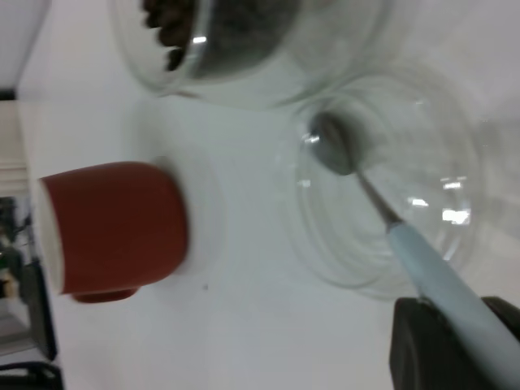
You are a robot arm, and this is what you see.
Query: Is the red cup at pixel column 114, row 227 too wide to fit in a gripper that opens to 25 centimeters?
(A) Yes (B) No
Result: B
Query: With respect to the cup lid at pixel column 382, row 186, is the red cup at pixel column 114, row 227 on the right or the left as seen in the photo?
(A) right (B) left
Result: B
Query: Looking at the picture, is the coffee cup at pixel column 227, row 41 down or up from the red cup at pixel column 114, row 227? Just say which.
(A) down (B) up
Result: B
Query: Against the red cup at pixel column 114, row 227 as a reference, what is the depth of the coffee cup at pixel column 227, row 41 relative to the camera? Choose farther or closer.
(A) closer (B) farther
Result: A
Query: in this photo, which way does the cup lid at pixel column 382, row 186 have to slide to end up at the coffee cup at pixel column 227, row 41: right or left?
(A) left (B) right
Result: A
